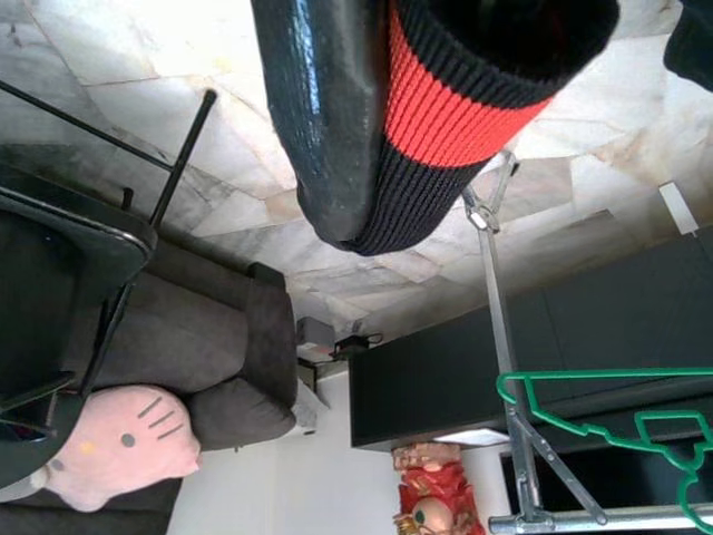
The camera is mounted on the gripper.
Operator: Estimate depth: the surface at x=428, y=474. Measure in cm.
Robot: about 145.6 centimeters
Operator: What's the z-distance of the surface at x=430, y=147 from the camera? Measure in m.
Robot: about 0.069 meters
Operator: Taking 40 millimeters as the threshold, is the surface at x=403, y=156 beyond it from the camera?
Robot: yes
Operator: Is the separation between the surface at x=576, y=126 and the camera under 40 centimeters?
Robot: no
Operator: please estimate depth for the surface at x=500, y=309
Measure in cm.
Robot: about 73.9 centimeters
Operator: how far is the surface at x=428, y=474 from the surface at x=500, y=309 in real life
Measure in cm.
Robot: about 93.1 centimeters
